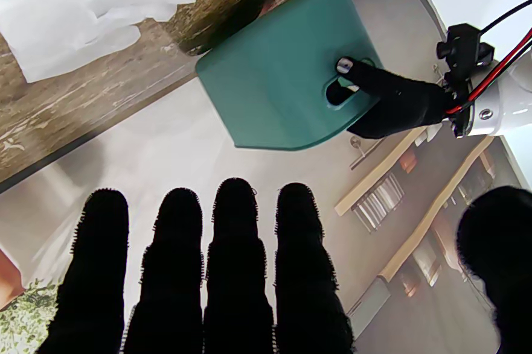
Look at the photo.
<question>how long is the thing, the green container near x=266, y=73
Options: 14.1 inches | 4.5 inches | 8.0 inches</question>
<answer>8.0 inches</answer>
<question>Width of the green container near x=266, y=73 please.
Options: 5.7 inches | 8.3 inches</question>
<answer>5.7 inches</answer>
